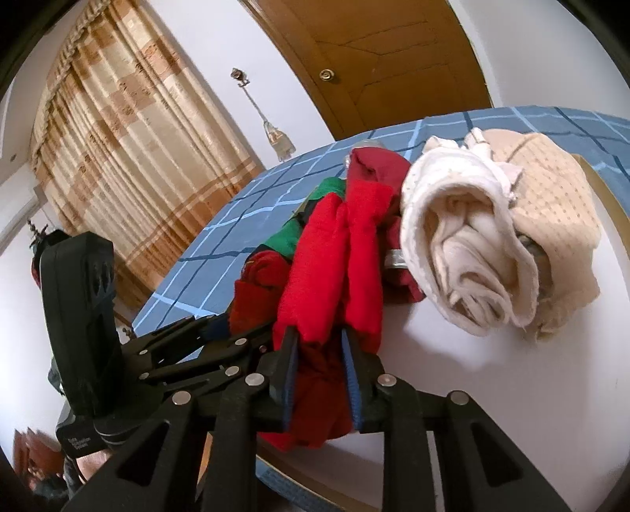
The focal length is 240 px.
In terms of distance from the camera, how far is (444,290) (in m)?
0.087

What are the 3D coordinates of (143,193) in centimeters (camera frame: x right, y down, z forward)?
(-121.0, -54.0, 129.5)

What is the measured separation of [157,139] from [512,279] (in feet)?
5.297

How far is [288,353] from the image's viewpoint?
9.2 cm

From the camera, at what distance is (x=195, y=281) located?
0.362 m

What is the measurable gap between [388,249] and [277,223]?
233 mm

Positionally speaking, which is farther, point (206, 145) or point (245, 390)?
point (206, 145)

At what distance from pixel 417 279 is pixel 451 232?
0.079 ft

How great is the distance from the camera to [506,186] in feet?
0.330

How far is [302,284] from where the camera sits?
0.118 metres

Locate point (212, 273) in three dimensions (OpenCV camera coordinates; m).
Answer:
(-0.159, 0.003, 0.341)

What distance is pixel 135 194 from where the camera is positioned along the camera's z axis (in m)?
1.294

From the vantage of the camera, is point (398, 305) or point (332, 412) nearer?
point (332, 412)

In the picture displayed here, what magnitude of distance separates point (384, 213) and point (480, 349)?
0.306 feet

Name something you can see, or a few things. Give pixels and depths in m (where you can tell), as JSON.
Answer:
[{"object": "white drawer floor", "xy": [512, 394]}, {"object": "bright red garment", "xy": [334, 255], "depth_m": 0.120}, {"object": "cream roll", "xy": [453, 244], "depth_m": 0.083}]

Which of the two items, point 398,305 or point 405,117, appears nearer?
point 398,305

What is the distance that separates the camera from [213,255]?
1.300 ft

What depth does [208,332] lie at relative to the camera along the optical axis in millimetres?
164
